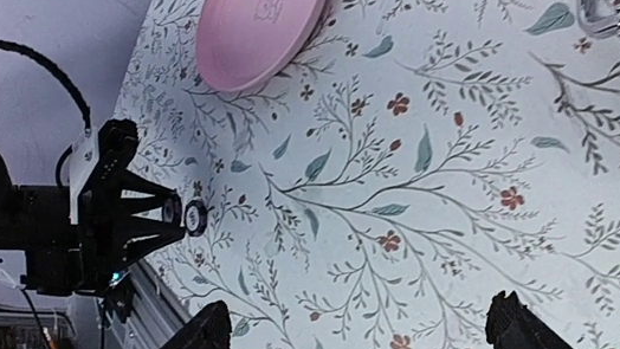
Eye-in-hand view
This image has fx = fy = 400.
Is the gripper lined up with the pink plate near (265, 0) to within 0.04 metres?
no
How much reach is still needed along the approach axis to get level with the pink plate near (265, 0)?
around 35.6 centimetres
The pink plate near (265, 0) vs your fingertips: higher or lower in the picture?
higher
